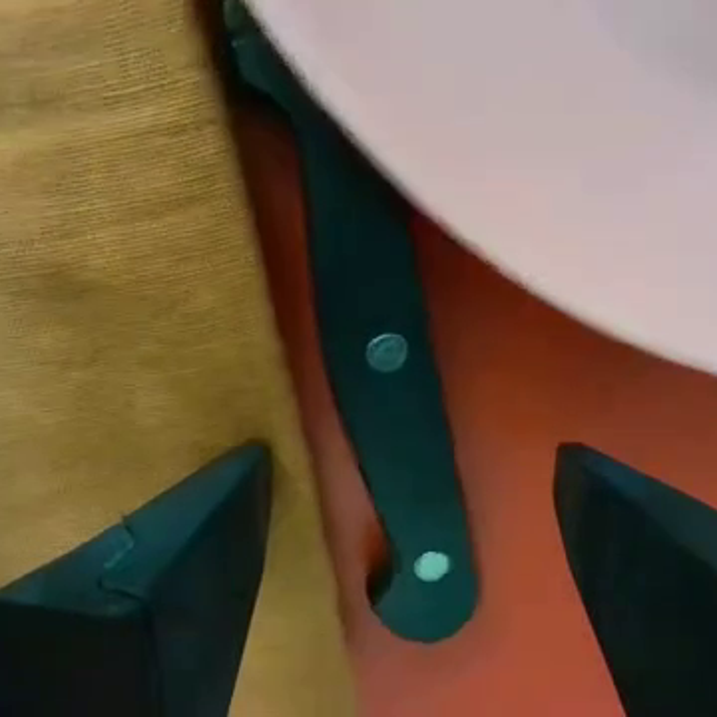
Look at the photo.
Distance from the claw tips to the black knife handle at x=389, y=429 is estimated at 1 cm.
